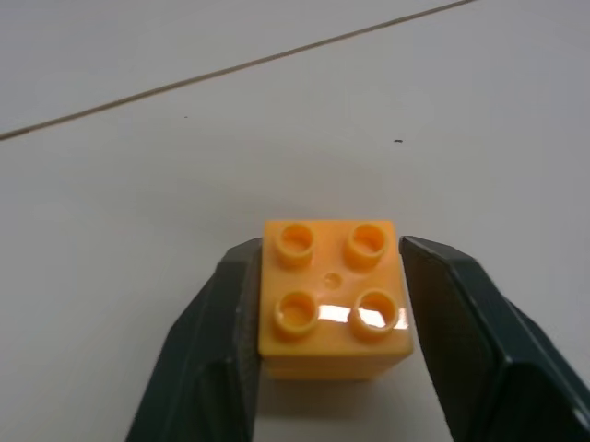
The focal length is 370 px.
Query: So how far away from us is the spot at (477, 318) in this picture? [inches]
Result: 2.5
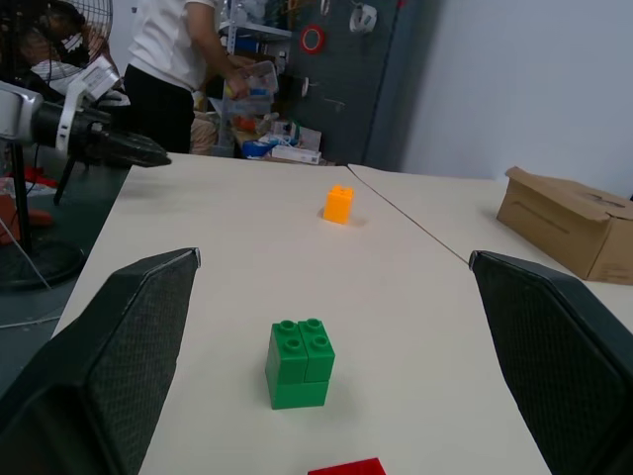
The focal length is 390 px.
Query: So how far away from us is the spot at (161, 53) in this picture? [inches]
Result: 45.9
